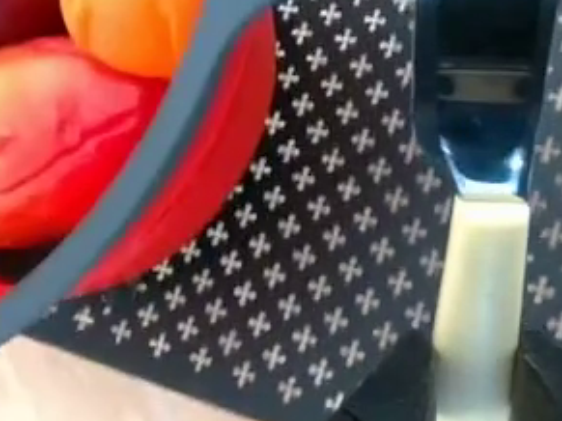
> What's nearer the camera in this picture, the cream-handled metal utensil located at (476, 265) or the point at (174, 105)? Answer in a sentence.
Of the point at (174, 105) and the cream-handled metal utensil located at (476, 265), the one nearer the lens is the cream-handled metal utensil located at (476, 265).
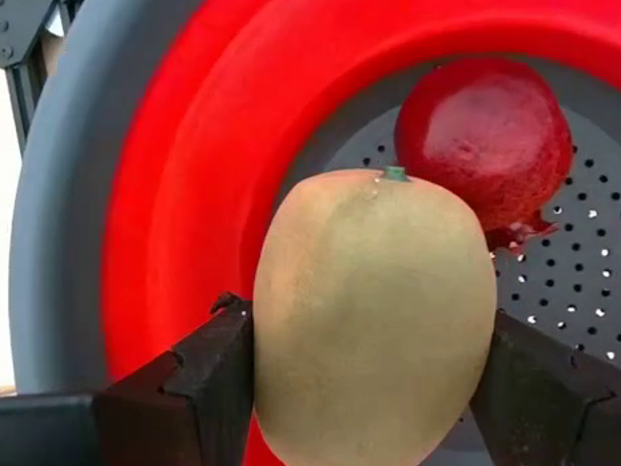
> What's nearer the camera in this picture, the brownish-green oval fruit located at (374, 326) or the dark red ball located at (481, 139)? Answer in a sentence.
Of the dark red ball located at (481, 139) and the brownish-green oval fruit located at (374, 326), the one nearer the lens is the brownish-green oval fruit.
